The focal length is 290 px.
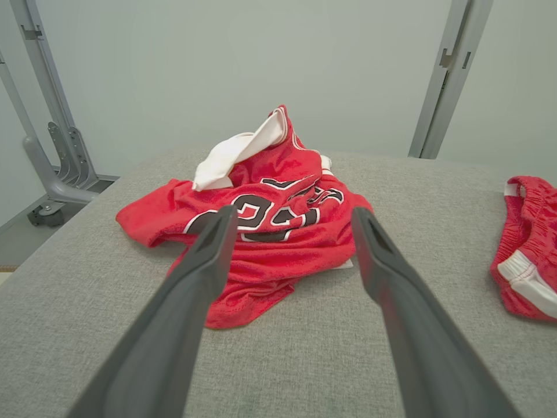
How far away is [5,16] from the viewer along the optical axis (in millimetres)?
646

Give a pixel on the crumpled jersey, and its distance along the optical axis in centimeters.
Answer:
(262, 231), 22.2 centimeters

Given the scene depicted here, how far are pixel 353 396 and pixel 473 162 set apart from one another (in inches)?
30.15

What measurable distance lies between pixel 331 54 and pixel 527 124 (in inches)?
19.98

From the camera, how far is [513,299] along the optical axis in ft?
0.689

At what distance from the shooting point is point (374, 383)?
0.179 metres

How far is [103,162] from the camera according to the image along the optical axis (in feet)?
2.999

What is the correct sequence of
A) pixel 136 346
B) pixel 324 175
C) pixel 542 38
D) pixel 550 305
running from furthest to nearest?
pixel 542 38
pixel 324 175
pixel 550 305
pixel 136 346

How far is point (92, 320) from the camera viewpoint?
0.701ft

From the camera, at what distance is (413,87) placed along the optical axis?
25.56 inches

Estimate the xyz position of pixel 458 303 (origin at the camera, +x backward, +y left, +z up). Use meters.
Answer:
(-0.219, -0.141, -0.074)

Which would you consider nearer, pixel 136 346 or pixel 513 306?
pixel 136 346

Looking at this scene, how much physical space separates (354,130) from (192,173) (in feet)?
1.609

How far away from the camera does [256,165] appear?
0.307 meters

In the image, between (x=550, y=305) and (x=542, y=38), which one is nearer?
(x=550, y=305)

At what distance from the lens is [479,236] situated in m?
0.279

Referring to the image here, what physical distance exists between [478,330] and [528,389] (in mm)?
43

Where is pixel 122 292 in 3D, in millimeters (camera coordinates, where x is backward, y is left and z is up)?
(-232, 126, -68)
